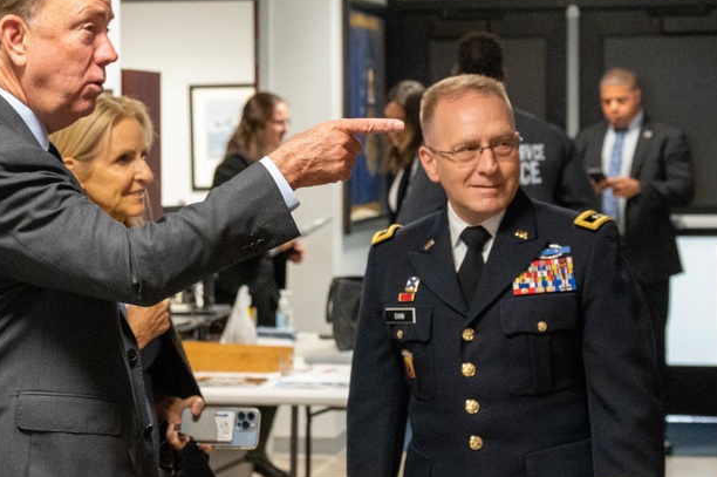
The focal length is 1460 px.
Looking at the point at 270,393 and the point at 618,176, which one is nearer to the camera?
the point at 270,393

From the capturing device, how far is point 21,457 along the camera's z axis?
1839 millimetres

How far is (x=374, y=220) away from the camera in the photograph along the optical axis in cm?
881

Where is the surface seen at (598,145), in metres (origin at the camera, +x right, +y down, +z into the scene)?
(1.16, -0.45, 7.05)

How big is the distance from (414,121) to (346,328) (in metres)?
1.17

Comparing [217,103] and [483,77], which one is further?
[217,103]

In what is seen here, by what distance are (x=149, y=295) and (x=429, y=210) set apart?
299 centimetres

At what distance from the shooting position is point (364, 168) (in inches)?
338

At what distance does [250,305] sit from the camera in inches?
220

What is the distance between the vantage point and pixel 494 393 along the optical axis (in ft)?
7.47

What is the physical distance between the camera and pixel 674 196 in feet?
22.0

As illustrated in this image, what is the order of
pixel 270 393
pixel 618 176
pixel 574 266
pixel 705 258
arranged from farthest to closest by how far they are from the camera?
pixel 705 258 → pixel 618 176 → pixel 270 393 → pixel 574 266

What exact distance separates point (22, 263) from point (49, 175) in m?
0.11

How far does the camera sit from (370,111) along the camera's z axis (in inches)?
344

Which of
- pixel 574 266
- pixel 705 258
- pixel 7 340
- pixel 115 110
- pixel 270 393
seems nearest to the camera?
pixel 7 340

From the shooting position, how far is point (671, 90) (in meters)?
8.60

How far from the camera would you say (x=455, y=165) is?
7.76 ft

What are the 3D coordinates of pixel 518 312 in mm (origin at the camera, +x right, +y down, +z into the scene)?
(250, 115, 2286)

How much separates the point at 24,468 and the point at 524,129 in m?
3.09

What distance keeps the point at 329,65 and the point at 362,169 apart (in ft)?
2.97

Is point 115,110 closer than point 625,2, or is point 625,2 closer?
point 115,110

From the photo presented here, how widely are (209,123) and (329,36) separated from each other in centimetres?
89

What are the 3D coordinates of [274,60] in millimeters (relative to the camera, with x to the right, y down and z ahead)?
(-458, -973, 7947)
